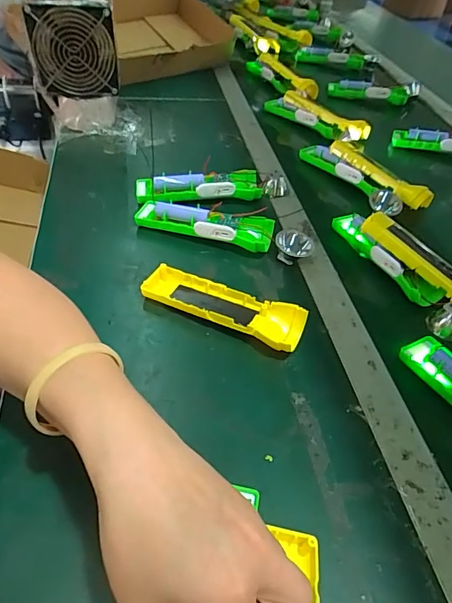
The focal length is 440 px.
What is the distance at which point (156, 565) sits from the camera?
189 mm

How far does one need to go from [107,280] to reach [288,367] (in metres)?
0.22

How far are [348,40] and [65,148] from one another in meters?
0.95

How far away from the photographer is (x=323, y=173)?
70.2 centimetres

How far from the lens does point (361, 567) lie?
291mm

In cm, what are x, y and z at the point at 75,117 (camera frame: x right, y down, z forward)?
(-23.6, -28.8, 69.4)

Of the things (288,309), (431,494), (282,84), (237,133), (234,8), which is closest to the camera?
(431,494)

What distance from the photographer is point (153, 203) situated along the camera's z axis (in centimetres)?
54.2

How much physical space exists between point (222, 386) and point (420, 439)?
0.17 metres

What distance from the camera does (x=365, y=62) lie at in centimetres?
106.6

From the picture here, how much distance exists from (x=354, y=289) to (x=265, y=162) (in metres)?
0.26

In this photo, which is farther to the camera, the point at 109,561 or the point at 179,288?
the point at 179,288

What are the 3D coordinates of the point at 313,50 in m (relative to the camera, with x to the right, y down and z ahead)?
(0.212, -0.609, 1.076)

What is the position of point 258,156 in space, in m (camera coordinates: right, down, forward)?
(0.051, -0.226, 0.691)

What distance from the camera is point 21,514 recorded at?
297 millimetres

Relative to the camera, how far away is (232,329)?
0.42 meters

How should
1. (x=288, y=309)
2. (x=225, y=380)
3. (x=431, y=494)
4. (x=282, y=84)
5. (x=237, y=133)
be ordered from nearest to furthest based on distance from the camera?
1. (x=431, y=494)
2. (x=225, y=380)
3. (x=288, y=309)
4. (x=237, y=133)
5. (x=282, y=84)

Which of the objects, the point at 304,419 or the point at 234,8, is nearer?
the point at 304,419

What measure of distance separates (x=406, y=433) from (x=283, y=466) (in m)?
0.11

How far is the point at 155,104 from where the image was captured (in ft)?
2.67

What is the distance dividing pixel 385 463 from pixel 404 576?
78 millimetres

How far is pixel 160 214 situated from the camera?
529 millimetres

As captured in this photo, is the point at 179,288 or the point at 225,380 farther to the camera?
the point at 179,288
